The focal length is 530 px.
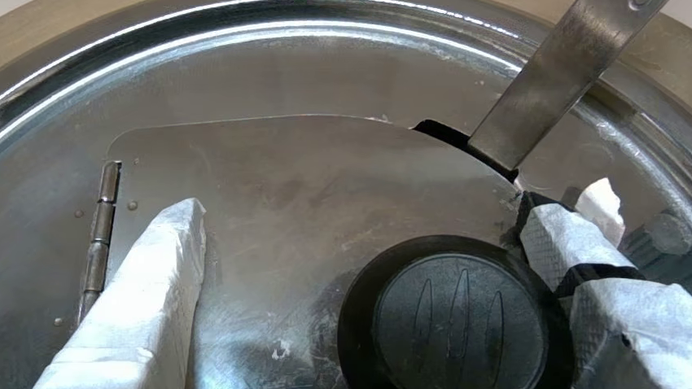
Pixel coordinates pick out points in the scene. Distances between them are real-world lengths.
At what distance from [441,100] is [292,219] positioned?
67 mm

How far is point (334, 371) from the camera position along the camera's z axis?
0.340 feet

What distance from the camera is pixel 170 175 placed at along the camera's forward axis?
126mm

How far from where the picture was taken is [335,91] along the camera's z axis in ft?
0.499

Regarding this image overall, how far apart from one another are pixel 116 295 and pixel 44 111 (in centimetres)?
8.1

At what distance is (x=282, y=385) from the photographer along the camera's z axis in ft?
0.335

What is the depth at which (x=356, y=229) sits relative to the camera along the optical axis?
0.121 metres

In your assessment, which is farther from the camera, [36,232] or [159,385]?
[36,232]

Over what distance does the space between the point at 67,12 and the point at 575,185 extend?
0.160 m

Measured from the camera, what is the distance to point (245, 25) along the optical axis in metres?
0.169

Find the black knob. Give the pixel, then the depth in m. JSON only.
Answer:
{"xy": [459, 347], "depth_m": 0.089}

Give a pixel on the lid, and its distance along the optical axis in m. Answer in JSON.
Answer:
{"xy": [287, 168], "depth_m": 0.129}

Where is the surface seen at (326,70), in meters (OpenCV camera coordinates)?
(-0.006, -0.037, 0.162)

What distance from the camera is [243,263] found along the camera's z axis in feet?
0.379

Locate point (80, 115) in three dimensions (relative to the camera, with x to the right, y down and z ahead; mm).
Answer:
(-72, -21, 139)

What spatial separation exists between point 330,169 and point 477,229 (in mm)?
38

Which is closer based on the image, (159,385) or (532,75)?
(159,385)

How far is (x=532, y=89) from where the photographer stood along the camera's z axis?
0.456 feet

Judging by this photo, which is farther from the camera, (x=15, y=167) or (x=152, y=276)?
(x=15, y=167)
